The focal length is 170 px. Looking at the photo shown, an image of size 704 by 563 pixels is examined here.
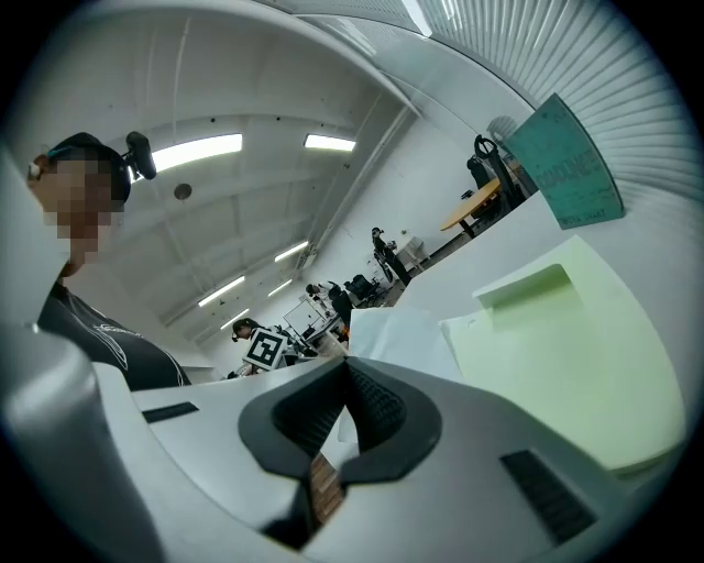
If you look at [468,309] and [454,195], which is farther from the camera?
[454,195]

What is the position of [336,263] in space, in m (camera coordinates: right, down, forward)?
(-0.543, -0.639, 6.498)

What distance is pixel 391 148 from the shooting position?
11.328ft

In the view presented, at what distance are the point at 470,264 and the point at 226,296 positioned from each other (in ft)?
21.03

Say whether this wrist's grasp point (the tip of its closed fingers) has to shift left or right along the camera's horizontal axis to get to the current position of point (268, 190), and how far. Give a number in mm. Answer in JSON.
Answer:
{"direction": "left", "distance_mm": 1843}

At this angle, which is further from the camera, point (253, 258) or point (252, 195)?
point (253, 258)

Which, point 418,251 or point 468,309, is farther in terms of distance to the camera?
point 418,251

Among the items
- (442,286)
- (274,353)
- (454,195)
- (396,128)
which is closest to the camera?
(274,353)

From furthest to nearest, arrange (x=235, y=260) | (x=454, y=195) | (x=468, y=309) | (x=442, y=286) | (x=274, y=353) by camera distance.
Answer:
(x=235, y=260), (x=454, y=195), (x=442, y=286), (x=468, y=309), (x=274, y=353)

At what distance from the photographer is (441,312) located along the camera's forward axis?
0.48 metres

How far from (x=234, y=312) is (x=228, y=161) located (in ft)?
17.42

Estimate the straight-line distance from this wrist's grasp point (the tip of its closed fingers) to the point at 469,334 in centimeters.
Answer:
33.7

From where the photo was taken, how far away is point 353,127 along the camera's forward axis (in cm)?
326.8

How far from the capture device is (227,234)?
3.36m

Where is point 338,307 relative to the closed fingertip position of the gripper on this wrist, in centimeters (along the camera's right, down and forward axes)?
(-18.4, 40.5, 260.7)

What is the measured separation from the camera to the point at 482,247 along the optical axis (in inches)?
22.85

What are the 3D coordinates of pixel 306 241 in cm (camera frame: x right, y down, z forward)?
(-146.9, -129.4, 545.8)

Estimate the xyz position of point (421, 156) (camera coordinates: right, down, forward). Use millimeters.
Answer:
(1658, -2836, 3157)

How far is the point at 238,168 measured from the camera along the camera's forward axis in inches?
91.87

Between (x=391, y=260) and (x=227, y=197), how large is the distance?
3.60 m

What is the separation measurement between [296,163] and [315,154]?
522 mm

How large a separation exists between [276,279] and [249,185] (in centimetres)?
412.1

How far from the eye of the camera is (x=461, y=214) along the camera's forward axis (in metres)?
1.58

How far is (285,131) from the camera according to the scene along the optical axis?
92.64 inches

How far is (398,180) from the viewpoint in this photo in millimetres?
3779

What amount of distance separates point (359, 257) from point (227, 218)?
4100 millimetres

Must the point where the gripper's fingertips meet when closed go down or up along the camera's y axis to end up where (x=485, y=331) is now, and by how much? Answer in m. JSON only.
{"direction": "down", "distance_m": 0.051}
